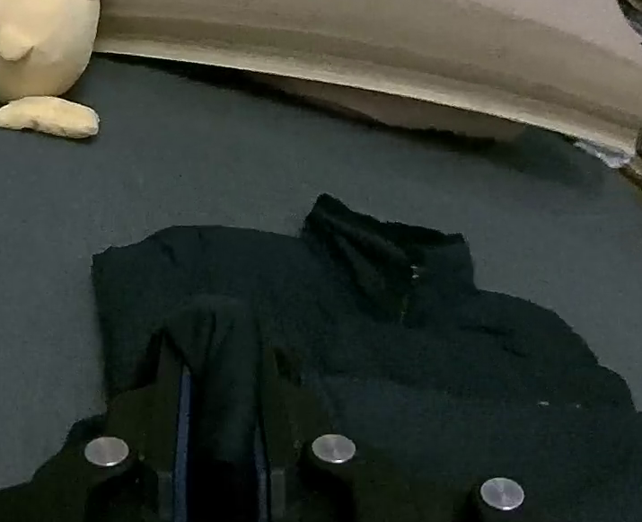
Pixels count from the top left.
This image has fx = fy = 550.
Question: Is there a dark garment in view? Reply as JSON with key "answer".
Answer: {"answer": "yes"}

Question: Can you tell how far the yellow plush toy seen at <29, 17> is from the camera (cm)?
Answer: ~47.5 cm.

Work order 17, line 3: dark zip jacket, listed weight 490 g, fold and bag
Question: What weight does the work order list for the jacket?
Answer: The work order lists it at 490 g.

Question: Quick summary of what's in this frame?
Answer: A dark garment with a collar lies on a grey surface in front of black gripper parts, with a pale yellow soft-looking object at top left and a beige object along the top.

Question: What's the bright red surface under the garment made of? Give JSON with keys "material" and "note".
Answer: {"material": null, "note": "The surface under the garment is dark grey, not bright red, and its material isn't certain from the photo."}

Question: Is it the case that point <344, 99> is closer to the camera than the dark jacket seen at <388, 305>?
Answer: No.

